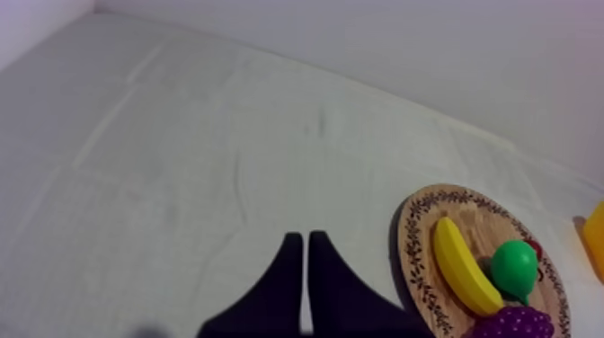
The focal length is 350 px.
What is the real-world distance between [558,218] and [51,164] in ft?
2.735

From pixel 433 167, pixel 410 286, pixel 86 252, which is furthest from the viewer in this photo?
pixel 433 167

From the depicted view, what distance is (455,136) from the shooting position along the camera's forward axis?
25.19 inches

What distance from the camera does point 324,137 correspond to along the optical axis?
0.498 metres

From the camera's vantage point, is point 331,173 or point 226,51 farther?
point 226,51

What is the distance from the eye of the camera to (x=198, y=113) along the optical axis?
0.460m

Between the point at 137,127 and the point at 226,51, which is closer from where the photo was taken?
the point at 137,127

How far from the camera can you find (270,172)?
0.416m

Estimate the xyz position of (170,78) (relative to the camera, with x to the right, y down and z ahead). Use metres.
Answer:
(-0.205, -0.146, 0.502)

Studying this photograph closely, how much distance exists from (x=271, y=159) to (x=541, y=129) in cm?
68.8

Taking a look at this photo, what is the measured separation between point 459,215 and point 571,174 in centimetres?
58.4

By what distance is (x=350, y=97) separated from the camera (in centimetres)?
62.0

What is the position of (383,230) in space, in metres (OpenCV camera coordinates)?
(0.095, 0.069, 0.396)

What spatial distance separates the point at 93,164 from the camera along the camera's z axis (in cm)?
34.6

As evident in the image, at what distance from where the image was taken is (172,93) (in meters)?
0.476

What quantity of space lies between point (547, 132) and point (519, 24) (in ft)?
1.001

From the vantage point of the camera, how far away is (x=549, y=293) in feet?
1.228

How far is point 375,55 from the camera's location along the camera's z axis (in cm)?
65.4

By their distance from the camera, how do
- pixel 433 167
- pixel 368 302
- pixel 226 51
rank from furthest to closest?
pixel 226 51 → pixel 433 167 → pixel 368 302

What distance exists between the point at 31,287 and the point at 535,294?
0.576 meters

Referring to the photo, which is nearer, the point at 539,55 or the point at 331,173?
the point at 331,173

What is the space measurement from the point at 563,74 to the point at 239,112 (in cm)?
70.2

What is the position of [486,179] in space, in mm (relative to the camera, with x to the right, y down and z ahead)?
(332, 13, 562)
